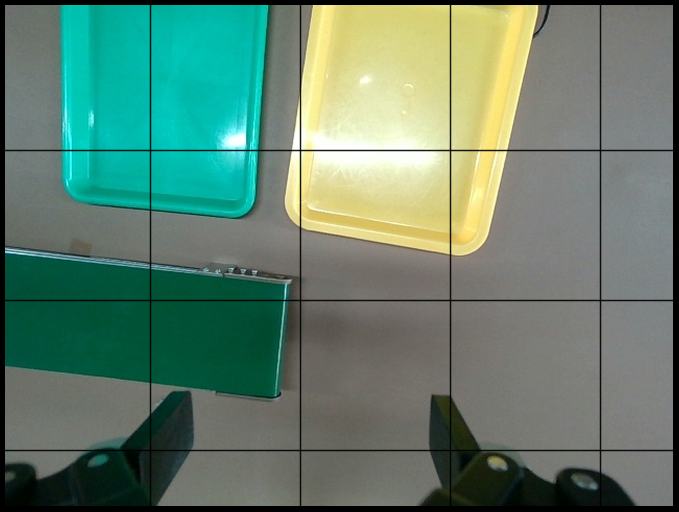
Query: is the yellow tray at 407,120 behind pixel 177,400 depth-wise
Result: Yes
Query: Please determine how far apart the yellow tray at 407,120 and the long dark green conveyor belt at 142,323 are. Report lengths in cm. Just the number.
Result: 42.4
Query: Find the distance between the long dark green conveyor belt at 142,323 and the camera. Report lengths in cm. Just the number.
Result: 50.0
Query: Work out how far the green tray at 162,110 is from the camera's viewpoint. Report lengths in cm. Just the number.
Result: 52.8
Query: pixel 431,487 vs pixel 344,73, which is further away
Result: pixel 431,487
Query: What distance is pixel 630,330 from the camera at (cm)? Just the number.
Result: 56.1
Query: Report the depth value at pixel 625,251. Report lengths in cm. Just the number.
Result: 54.4
